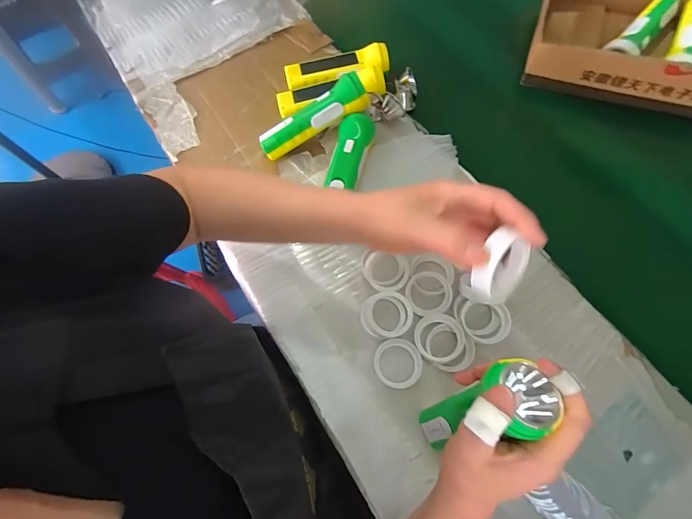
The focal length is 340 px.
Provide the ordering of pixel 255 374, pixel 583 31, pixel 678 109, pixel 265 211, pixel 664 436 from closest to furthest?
pixel 255 374 < pixel 265 211 < pixel 664 436 < pixel 678 109 < pixel 583 31

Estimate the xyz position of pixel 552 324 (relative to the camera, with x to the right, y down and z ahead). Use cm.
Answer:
(24.2, 7.6, 40.3)

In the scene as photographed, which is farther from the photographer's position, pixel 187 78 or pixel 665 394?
pixel 187 78

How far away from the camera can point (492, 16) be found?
1131 mm

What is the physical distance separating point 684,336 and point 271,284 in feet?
2.062

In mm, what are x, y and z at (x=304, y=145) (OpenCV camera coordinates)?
(-62, -169, 508)

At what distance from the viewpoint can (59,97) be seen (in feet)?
5.089

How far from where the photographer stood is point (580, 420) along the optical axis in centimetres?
22.9

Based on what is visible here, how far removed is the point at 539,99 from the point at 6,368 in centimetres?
71.8

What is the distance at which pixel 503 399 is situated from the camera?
0.732ft

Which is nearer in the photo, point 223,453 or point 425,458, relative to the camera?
point 223,453

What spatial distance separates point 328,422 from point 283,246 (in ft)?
0.718

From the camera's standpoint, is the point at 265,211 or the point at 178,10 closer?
the point at 265,211

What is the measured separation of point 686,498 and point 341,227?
0.431 m

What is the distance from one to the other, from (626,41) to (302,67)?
49.1cm

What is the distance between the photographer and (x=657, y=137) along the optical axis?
1.774 ft

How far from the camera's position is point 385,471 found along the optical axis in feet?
1.169

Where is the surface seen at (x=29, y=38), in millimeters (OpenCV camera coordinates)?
(-1380, -967, 1495)

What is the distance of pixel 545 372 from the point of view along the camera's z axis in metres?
0.240

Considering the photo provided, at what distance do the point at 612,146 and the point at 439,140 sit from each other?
30.3 cm

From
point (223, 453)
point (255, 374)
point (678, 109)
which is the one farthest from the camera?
point (678, 109)

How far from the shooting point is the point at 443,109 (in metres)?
0.635

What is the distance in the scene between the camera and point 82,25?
140.8 centimetres
